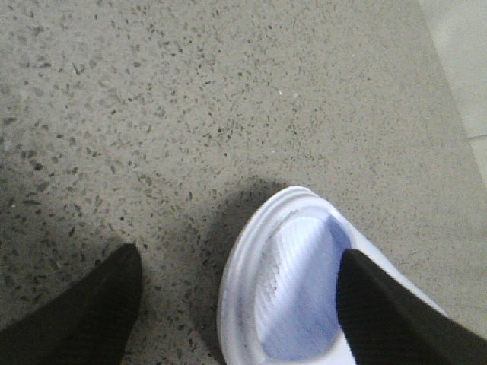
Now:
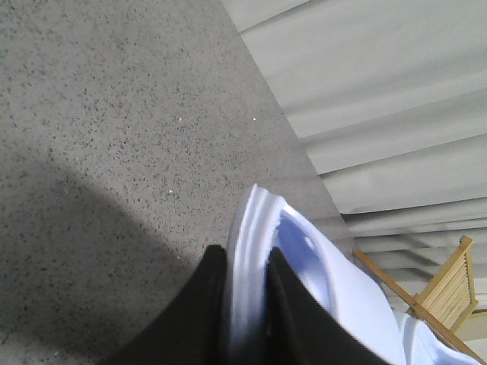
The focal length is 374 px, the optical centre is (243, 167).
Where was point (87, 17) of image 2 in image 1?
[350, 139]
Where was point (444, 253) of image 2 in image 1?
out of view
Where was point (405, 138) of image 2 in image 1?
out of view
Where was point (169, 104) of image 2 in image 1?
[406, 235]
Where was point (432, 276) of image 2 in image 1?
out of view
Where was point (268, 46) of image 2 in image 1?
out of view
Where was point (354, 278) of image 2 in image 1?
moved
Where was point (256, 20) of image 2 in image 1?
out of view
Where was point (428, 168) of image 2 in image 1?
out of view
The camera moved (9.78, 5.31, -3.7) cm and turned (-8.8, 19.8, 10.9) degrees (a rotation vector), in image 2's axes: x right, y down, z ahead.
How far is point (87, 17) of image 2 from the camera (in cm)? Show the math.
Match in image 1: (350, 139)
Lens distortion: small
Corrected for the turn = (350, 139) rotated by (8.8, -19.8, -10.9) degrees = (207, 74)
Disparity in x = 207 - 87 = 120 px
Pixels from centre = 207 - 243 = -36 px
Depth = (focal length * move right - pixels from centre * move ahead) / disparity = (374 * 9.78 - (-36) * (-3.7)) / 120 = (3657.72 - 133.2) / 120 = 3524.52 / 120 = 29.4 cm
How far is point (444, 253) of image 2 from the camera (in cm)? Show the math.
Match in image 1: out of view, so can't triangulate
Estimated depth ≈ 106.8 cm
